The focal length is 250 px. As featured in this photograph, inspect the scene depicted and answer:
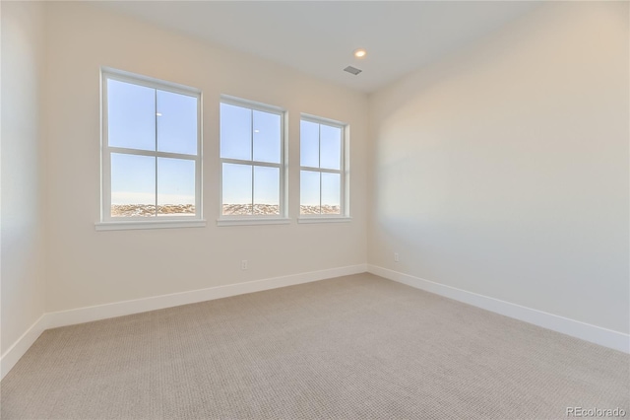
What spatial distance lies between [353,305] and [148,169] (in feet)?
8.74

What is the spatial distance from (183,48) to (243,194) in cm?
172

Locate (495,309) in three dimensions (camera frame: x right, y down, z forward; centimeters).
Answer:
(191, 105, 267)

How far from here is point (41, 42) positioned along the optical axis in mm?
2119

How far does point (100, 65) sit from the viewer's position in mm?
2383

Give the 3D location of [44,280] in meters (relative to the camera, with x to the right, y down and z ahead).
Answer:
(-2.36, 0.61, 2.20)

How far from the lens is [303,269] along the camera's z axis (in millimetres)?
3631

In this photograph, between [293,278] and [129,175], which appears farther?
[293,278]

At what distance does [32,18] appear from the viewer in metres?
1.97

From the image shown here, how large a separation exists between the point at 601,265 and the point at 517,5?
2413 mm

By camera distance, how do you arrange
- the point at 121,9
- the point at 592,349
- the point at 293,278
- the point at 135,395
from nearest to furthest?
the point at 135,395 < the point at 592,349 < the point at 121,9 < the point at 293,278

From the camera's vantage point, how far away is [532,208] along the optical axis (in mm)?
2434

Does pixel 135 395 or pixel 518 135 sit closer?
pixel 135 395

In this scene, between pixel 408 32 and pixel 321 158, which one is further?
pixel 321 158

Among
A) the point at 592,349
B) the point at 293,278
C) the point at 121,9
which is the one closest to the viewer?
the point at 592,349

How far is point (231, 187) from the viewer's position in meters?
3.16

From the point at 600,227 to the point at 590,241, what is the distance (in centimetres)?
13

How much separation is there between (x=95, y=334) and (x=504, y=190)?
13.3ft

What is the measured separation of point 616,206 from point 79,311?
183 inches

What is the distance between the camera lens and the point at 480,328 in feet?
7.51

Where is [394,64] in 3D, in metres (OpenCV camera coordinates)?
(1.04, -1.91, 3.32)

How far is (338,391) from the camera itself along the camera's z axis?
1.49m

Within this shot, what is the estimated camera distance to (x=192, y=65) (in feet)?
9.25
